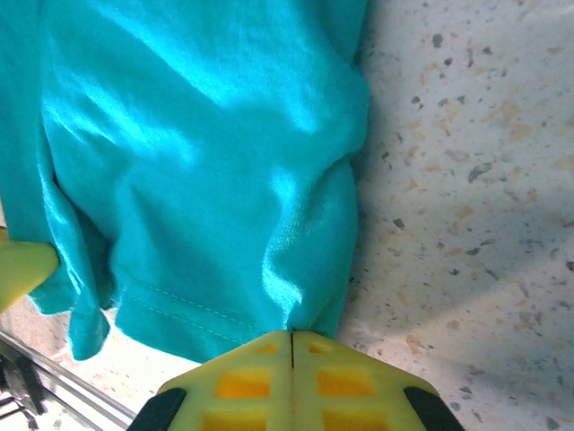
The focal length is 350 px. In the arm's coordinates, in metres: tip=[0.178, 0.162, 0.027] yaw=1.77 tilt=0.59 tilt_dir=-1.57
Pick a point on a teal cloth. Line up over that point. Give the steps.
Teal cloth: pixel (180, 135)
Spot straight below the gripper: (327, 313)
Error right in the picture ≈ -0.041 m
Error up in the picture ≈ 0.052 m
Picture right, in the arm's axes = (cos(yaw), sin(yaw)) = (cos(1.77), sin(1.77)) = (-0.198, 0.980)
Picture up, in the arm's axes = (-sin(yaw), cos(yaw)) = (-0.980, -0.198)
Move = error right · picture right + error up · picture up = -0.041 · (-0.198, 0.980) + 0.052 · (-0.980, -0.198) = (-0.043, -0.050) m
Goal = tip + move = (0.178, 0.162) + (-0.043, -0.050) = (0.135, 0.112) m
Distance to move = √((-0.043)² + (-0.050)²) = 0.066 m
Already lined up (within 0.02 m)? 0.066 ≥ 0.02, so no
